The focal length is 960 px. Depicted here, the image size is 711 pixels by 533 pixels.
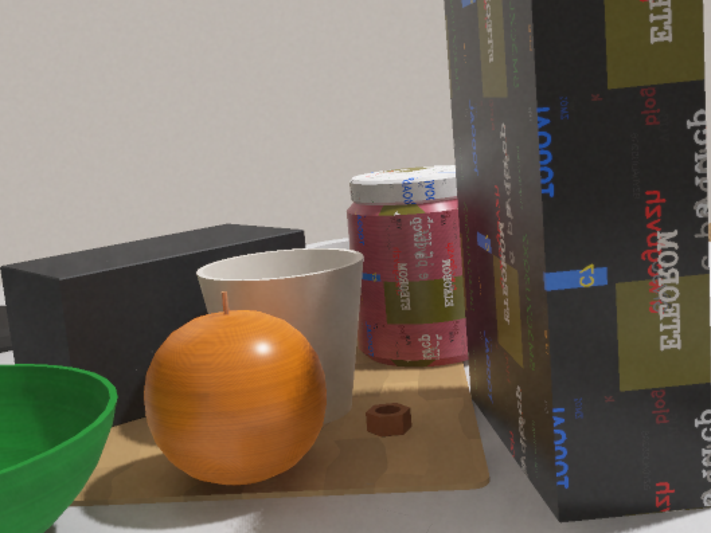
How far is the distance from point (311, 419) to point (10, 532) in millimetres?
133

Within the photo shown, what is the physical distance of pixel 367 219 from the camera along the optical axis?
0.570 m

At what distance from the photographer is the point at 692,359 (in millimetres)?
365

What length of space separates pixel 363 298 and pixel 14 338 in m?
0.210

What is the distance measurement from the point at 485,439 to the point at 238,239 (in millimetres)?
195

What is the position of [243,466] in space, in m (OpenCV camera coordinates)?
(-0.046, 0.083, 0.396)

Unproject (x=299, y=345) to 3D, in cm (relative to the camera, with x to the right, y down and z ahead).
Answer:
(-2.4, 3.4, 41.2)

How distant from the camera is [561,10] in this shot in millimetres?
339

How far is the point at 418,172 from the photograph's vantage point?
1.947ft

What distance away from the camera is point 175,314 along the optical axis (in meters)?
0.532

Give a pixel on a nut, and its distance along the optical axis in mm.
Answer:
(389, 419), 467 mm

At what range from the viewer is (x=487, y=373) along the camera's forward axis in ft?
1.559

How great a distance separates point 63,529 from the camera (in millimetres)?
395

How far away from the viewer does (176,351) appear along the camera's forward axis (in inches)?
15.82

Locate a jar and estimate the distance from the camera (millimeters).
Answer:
(409, 266), 564 millimeters

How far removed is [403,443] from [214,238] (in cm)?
19.4

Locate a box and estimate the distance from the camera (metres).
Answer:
[588,220], 0.352 metres
